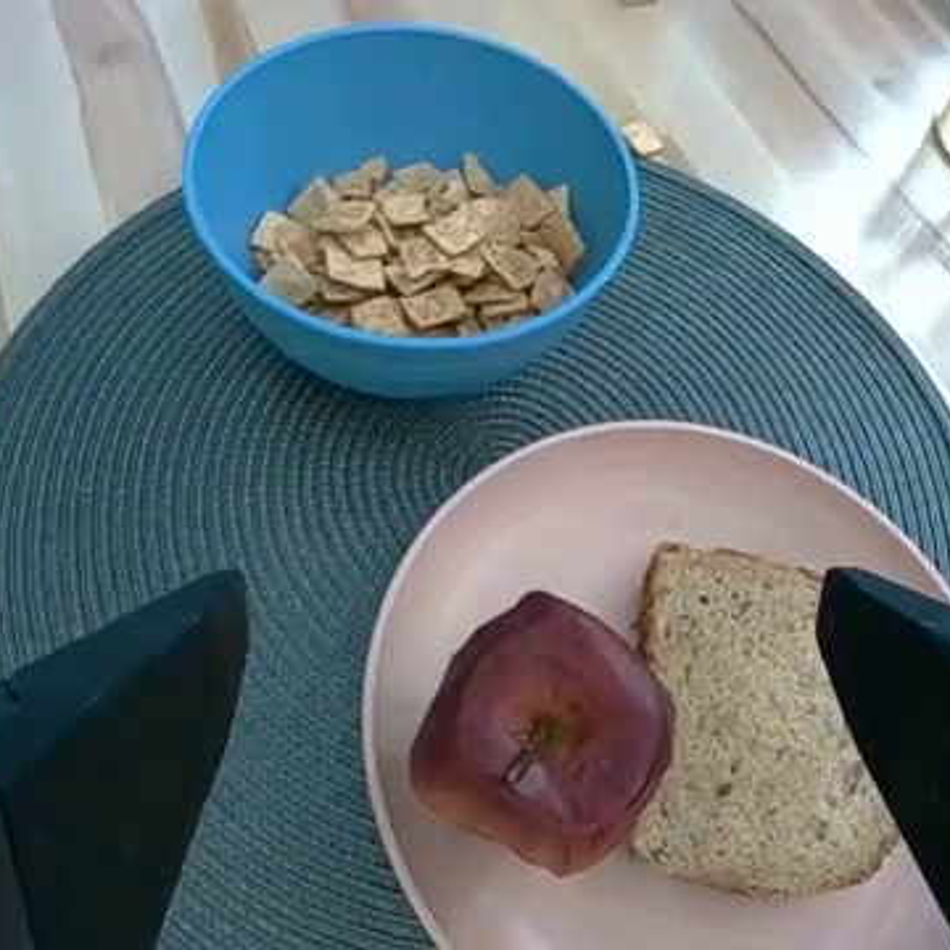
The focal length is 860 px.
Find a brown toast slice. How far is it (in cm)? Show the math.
Pixel: (763, 719)
Opposite edges: (762, 895), (773, 560)
Span in the image = √((773 - 762)² + (895 - 560)²) = 335 px
Physical span ≈ 10.0 cm
Distance = focal length · physical span / span in the image = 860 · 10.0 / 335 = 25.7 cm
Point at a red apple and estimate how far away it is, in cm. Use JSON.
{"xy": [539, 732], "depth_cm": 19.5}
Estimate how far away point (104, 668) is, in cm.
7.7
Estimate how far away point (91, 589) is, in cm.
27.5
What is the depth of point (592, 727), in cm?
19.6
